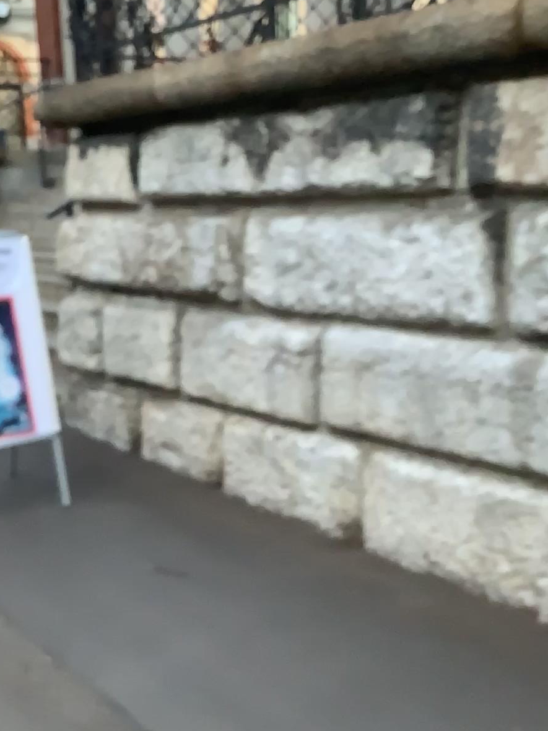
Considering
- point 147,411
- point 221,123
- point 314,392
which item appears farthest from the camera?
point 147,411

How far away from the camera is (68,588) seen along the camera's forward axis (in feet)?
11.3

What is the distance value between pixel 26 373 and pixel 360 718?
2201 mm

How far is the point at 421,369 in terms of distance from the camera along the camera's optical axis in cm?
350

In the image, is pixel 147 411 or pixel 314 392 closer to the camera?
pixel 314 392

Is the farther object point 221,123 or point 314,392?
point 221,123

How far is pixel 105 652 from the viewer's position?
297 centimetres

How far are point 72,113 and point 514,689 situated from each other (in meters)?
3.46

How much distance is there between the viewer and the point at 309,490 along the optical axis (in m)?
3.97

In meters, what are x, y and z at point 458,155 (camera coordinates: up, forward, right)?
(0.69, 3.38, 0.61)

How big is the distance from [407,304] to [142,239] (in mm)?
1766

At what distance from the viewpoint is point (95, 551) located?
148 inches

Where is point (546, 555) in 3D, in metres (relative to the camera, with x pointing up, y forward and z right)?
(-0.59, 3.17, 0.84)

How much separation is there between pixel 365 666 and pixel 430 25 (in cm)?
197

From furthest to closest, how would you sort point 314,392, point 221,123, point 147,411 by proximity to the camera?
point 147,411
point 221,123
point 314,392

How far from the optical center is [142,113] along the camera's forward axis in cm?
467

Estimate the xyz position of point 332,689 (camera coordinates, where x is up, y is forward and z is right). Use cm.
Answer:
(-90, 277, 16)

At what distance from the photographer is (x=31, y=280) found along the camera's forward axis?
4598 millimetres

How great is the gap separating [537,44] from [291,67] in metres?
1.03

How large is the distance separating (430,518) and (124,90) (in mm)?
2449

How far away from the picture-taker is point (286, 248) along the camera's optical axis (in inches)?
158

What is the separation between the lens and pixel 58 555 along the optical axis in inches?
146

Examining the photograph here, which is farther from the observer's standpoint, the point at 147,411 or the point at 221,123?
the point at 147,411
